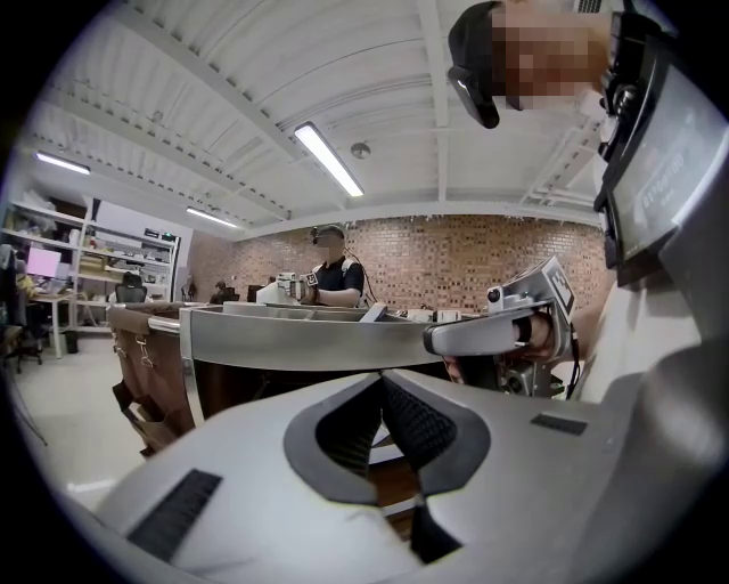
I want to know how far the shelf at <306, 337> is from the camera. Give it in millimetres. 240 mm.
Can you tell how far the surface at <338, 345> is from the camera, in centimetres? 25.4 cm.
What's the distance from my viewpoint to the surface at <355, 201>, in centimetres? 278.8 cm.
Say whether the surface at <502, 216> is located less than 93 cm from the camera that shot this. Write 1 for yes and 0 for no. 0
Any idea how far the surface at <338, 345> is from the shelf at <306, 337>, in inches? 2.0 in.
